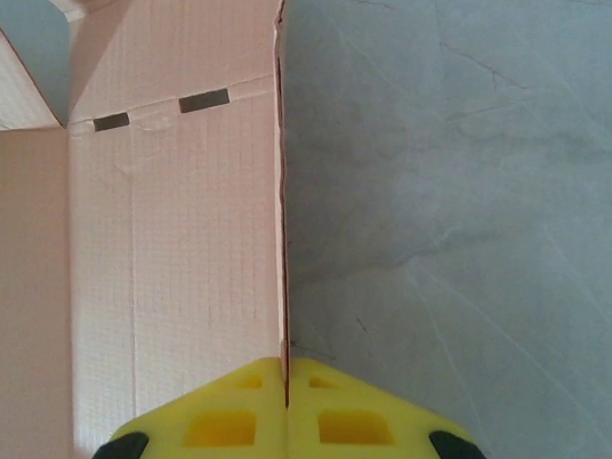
Question: Let me know the depth of point x=507, y=267.
Answer: approx. 125 mm

Question: Is it the case that point x=555, y=72 is closer to the camera than point x=86, y=344? True or false?
Answer: true

Question: Give me the depth of point x=405, y=238.
Answer: approx. 135 mm

